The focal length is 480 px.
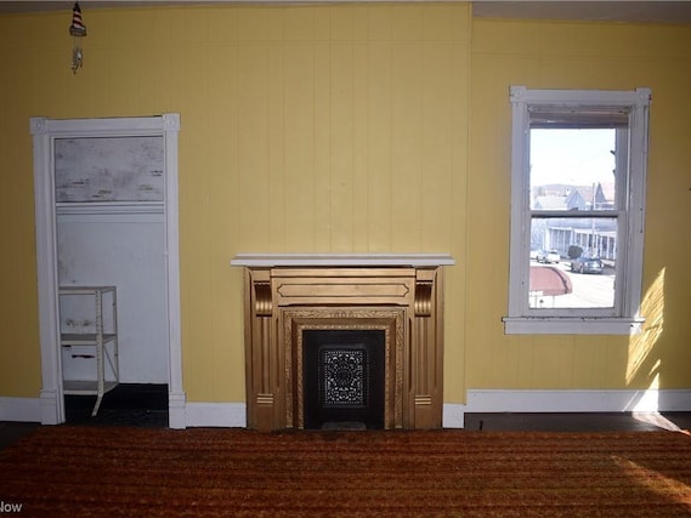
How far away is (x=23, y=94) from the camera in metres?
3.10

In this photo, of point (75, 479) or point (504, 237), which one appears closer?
point (75, 479)

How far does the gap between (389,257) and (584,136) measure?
170cm

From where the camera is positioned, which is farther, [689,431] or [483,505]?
[689,431]

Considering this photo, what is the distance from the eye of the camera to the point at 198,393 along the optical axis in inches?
124

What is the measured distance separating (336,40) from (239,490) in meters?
2.62

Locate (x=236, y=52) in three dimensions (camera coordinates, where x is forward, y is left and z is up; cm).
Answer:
(300, 68, 129)

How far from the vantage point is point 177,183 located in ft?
10.0

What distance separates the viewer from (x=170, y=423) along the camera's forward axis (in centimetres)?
314

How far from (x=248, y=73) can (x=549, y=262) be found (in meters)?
2.42

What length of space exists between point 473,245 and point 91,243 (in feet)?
9.82

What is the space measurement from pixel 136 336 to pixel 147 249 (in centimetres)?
73

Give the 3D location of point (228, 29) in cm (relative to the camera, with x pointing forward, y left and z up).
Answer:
(300, 73, 143)

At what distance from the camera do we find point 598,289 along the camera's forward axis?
3442 mm

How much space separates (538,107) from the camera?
330 cm

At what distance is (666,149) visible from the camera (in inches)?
131

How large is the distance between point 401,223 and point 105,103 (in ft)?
6.68

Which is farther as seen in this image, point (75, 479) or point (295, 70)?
point (295, 70)

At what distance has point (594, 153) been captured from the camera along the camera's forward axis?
3.37 metres

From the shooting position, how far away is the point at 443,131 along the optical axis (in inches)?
118

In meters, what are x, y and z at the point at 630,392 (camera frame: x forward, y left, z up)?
(3.39, -2.02, -0.95)
